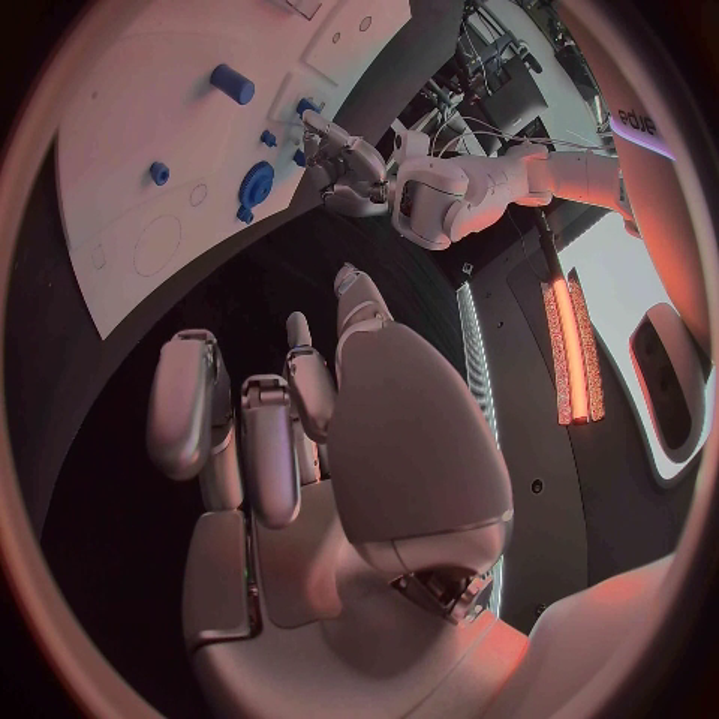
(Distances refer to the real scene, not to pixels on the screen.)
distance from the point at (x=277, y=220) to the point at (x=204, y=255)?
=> 219 mm
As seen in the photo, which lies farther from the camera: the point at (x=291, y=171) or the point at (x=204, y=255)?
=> the point at (x=291, y=171)
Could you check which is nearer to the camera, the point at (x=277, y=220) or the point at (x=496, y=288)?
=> the point at (x=277, y=220)
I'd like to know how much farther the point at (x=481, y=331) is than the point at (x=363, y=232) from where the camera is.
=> 301 mm
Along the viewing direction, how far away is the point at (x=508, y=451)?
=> 1081 mm
